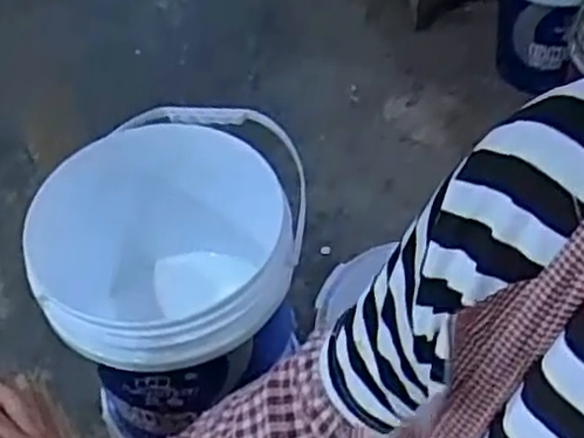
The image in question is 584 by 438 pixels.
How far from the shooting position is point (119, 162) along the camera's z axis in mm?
1047

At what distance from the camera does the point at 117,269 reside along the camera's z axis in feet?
3.98

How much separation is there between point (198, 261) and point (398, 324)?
89.8 cm

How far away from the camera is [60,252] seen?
115.4 cm

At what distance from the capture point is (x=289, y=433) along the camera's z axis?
0.46m

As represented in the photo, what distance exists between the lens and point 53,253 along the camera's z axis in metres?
1.15

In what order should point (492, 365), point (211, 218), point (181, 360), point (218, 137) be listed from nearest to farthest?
point (492, 365), point (181, 360), point (218, 137), point (211, 218)

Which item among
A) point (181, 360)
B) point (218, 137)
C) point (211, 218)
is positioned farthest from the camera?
point (211, 218)

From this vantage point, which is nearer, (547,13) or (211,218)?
(211,218)

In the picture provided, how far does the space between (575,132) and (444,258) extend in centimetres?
6.7

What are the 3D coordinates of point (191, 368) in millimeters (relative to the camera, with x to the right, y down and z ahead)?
(-115, 170, 912)

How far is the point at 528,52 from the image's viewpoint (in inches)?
82.16

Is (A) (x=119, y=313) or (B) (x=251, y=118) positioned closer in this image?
(B) (x=251, y=118)

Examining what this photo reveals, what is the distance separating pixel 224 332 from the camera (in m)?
0.90

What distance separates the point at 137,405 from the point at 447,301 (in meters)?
0.81

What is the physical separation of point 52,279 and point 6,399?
0.51 meters

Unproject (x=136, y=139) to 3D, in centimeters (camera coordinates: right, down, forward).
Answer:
(-19.6, -9.9, 101.6)

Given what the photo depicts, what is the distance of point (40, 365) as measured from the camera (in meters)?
1.64

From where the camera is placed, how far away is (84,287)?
1.22 metres

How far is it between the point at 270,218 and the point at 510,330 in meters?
0.92

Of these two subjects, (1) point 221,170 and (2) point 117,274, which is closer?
(1) point 221,170

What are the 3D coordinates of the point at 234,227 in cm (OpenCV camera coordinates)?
(-8.5, 1.3, 119.7)

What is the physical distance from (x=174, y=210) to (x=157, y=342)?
1.014 ft
